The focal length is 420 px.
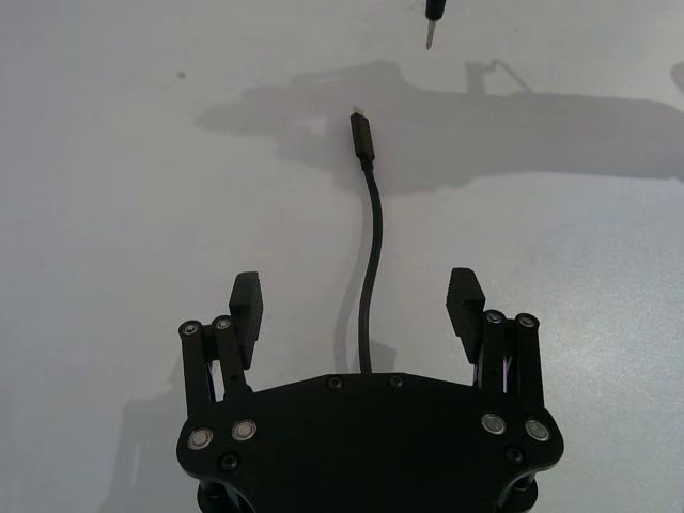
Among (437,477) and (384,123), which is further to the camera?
(384,123)

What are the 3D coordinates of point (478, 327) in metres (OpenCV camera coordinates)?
(0.050, 0.025, 0.154)

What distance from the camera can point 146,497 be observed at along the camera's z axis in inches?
7.37

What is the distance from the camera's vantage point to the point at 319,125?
0.283 m

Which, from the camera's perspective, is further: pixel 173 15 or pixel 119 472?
pixel 173 15

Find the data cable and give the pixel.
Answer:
[372,251]

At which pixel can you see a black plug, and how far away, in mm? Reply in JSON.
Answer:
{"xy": [363, 136], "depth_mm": 270}

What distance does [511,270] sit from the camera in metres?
0.237

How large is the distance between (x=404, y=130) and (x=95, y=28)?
25.9cm

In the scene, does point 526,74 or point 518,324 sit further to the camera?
point 526,74

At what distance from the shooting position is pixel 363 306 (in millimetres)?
222

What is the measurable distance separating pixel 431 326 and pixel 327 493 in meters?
0.144

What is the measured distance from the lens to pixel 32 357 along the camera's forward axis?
21.4 centimetres

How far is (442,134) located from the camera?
279 mm

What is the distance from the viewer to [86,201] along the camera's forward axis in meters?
0.262

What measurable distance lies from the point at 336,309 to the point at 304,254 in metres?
0.038

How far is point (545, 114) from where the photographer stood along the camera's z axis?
0.284m

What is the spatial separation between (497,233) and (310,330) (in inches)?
4.84

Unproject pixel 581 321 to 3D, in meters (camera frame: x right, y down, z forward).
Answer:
(0.129, 0.034, 0.223)
